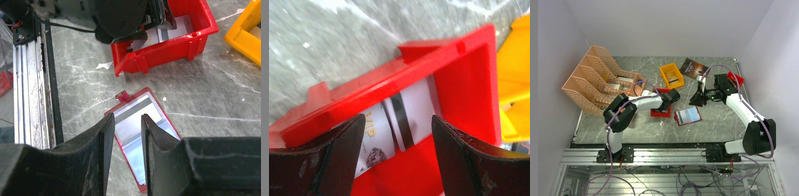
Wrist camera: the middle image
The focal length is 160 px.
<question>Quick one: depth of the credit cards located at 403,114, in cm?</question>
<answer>17.1</answer>
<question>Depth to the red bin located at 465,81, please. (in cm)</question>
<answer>14.5</answer>
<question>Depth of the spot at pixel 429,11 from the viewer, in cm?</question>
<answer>17.1</answer>
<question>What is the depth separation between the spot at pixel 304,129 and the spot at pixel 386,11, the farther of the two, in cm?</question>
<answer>7.5</answer>
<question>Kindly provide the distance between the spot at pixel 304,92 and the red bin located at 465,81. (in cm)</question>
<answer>14.1</answer>
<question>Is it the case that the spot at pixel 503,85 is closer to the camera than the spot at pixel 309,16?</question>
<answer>nope</answer>
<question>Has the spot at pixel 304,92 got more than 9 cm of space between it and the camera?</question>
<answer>yep</answer>
